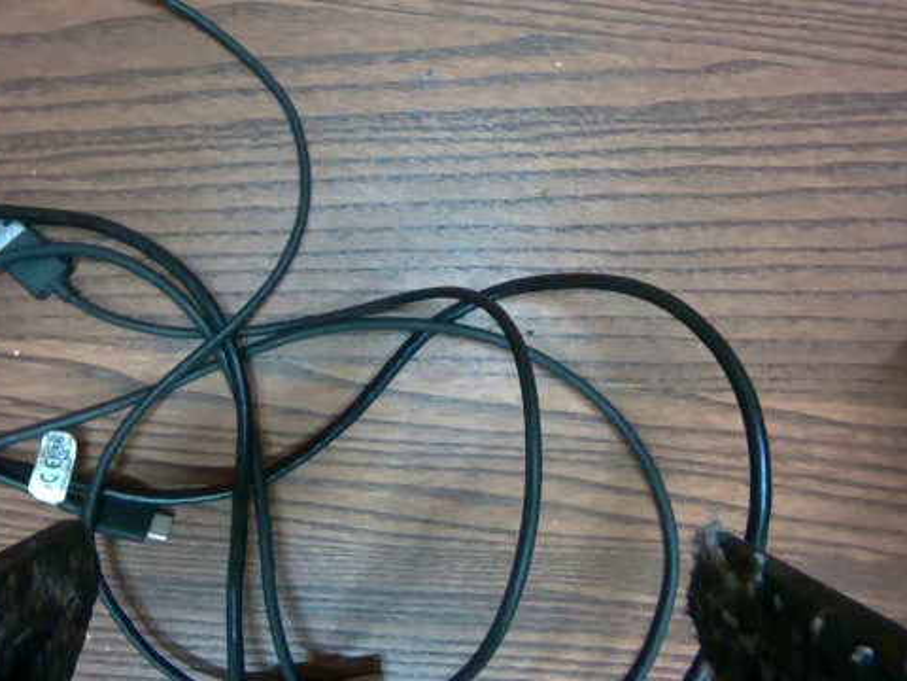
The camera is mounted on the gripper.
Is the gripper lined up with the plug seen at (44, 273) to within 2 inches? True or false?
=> False.
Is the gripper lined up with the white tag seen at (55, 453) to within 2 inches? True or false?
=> False.
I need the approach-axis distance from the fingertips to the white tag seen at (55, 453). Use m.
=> About 0.082 meters.
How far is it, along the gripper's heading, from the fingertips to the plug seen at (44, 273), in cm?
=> About 11.1 centimeters.
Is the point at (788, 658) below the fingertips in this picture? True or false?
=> True.
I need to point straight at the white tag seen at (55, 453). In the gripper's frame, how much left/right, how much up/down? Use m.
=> Left: 0.105 meters; down: 0.041 meters.
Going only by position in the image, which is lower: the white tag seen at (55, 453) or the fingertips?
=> The fingertips.
